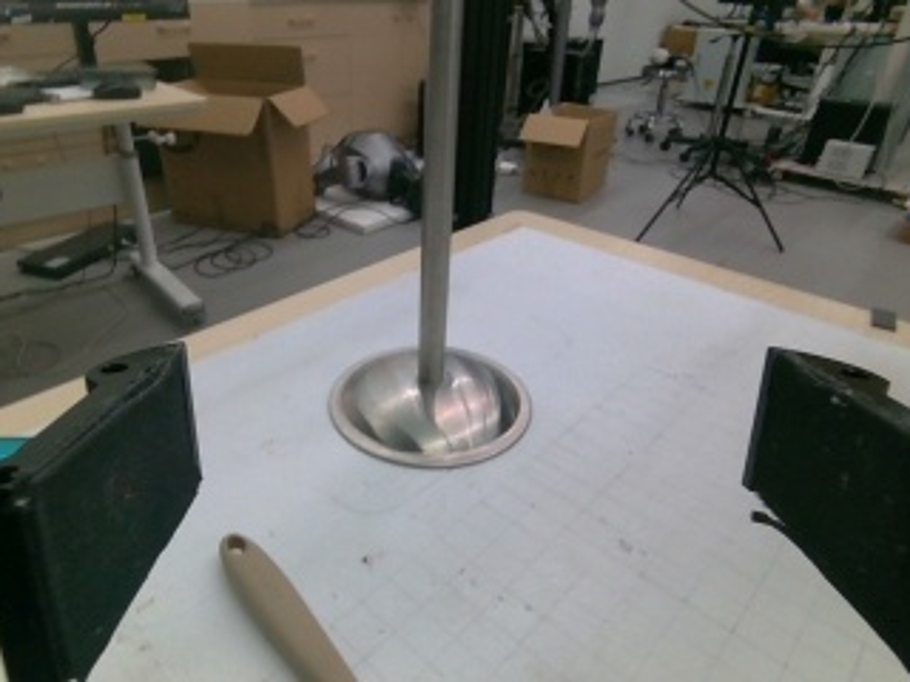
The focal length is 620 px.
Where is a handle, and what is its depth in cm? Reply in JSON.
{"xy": [265, 589], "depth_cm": 30.4}
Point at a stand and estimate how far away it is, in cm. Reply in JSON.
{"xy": [718, 149], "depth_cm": 280.0}
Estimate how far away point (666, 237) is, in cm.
251.6
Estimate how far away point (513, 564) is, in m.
0.34
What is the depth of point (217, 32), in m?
2.54
